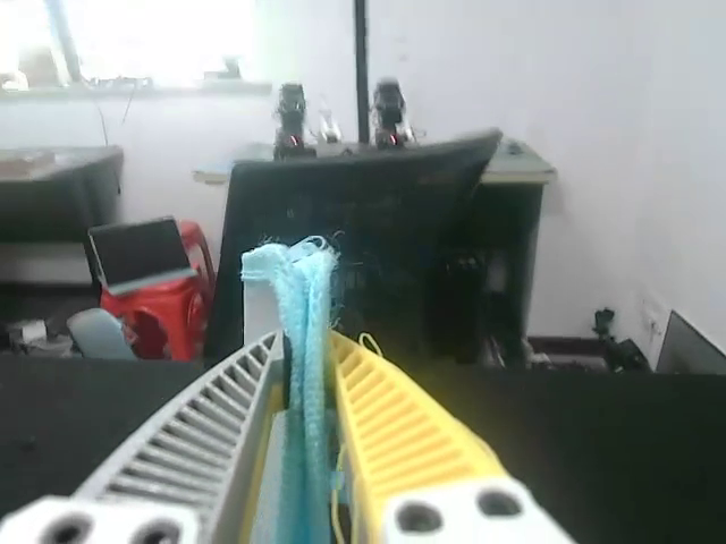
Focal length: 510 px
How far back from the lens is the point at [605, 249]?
1.602 meters.
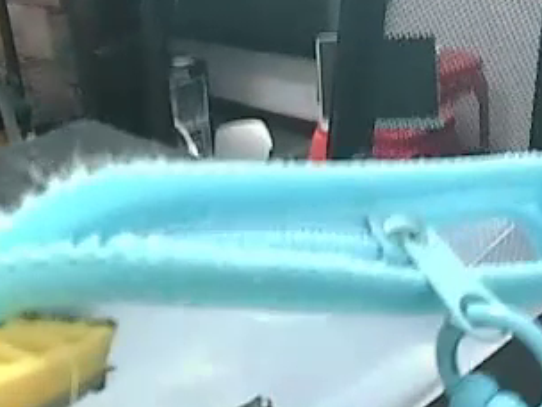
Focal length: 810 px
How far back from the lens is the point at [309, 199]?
0.136 meters.
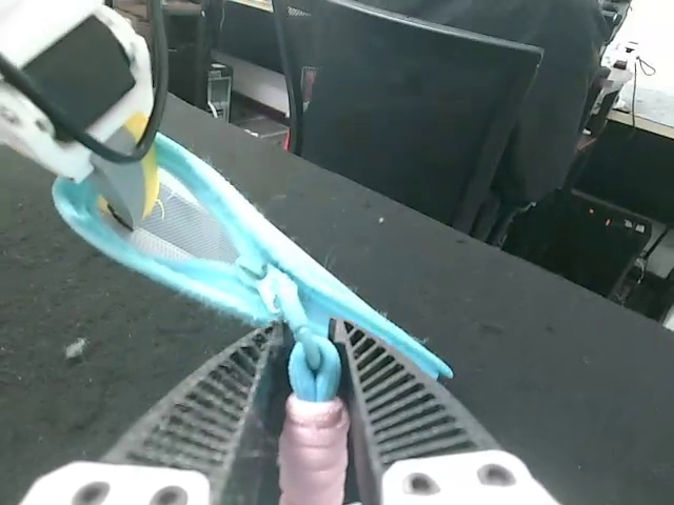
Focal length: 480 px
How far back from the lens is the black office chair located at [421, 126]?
0.643 meters.
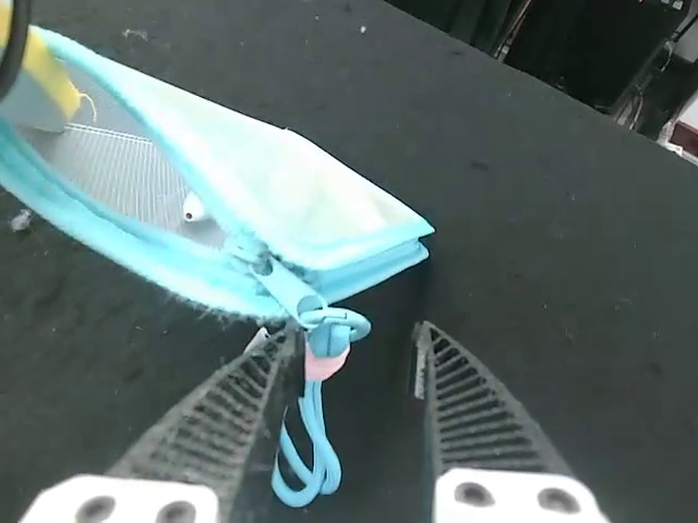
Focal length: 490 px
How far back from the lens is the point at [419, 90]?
0.370 meters.
